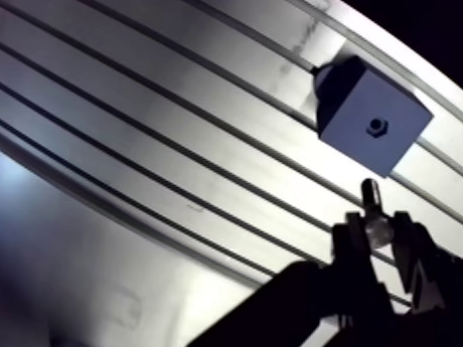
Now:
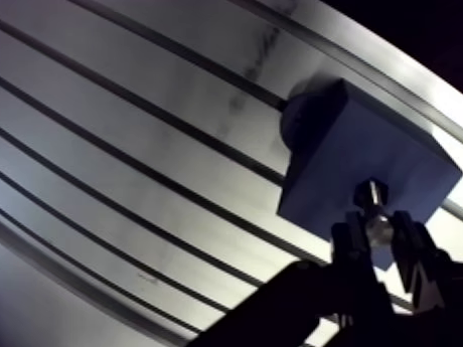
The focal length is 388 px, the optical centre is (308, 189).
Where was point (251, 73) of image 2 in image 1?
[297, 49]
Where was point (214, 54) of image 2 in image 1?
[271, 34]
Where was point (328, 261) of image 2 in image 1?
[340, 186]
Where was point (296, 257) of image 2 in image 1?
[317, 184]
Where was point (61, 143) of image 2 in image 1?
[134, 96]
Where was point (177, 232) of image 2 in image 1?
[229, 168]
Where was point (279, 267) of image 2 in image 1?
[303, 191]
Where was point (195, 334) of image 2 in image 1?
[228, 257]
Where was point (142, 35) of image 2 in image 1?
[215, 17]
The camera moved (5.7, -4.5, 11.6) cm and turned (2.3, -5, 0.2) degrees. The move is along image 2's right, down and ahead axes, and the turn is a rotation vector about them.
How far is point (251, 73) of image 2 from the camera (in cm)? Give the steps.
Same point in image 1: (297, 49)
Lens distortion: too large to triangulate
Estimated depth ≈ 24.8 cm
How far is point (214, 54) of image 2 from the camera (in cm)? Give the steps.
Same point in image 1: (271, 34)
Lens distortion: too large to triangulate
Estimated depth ≈ 24.3 cm
